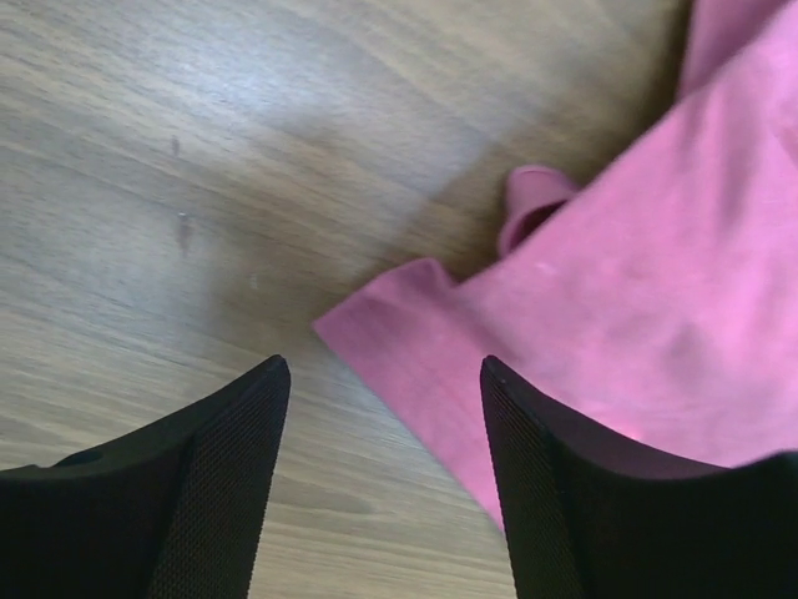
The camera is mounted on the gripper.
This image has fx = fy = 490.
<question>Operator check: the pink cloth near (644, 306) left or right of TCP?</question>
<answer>For the pink cloth near (644, 306), it's right.</answer>
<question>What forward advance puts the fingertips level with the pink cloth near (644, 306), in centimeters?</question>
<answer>1.0cm from the fingertips.</answer>
